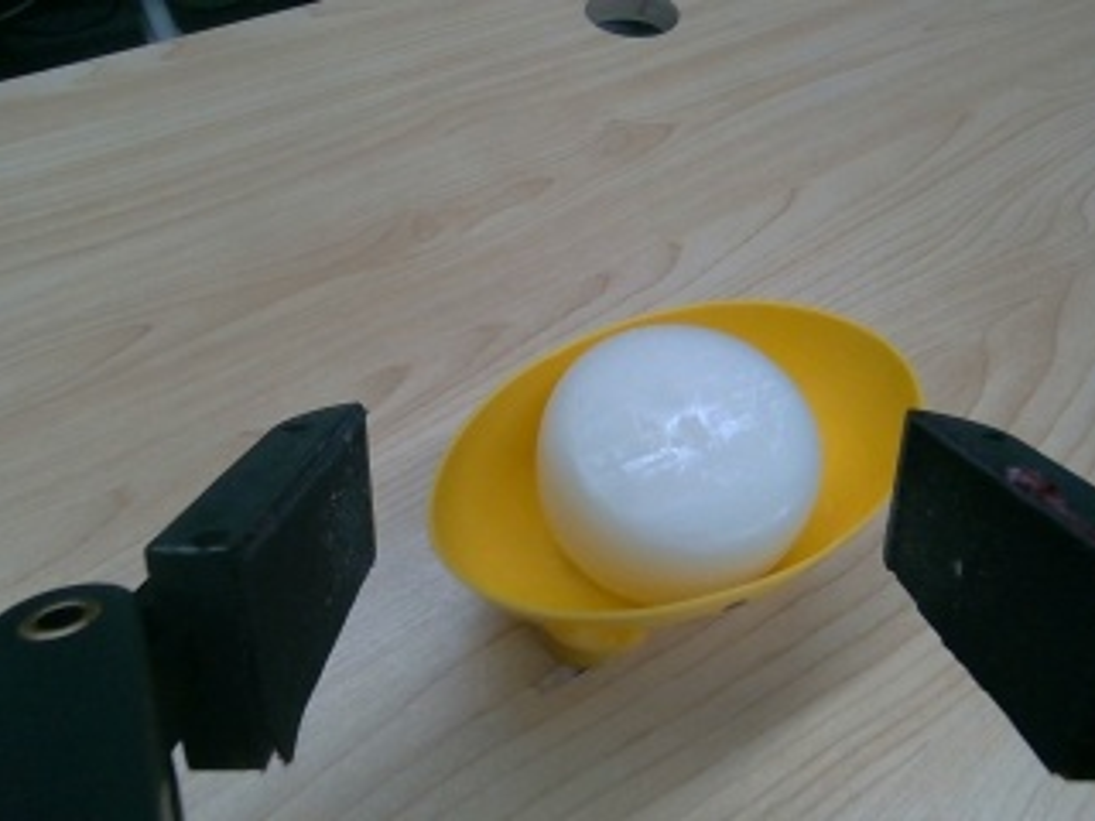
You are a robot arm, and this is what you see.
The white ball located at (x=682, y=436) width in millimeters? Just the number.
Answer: 63
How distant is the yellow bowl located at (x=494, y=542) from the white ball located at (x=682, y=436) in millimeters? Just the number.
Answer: 51
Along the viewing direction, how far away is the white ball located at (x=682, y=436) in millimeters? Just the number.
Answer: 164
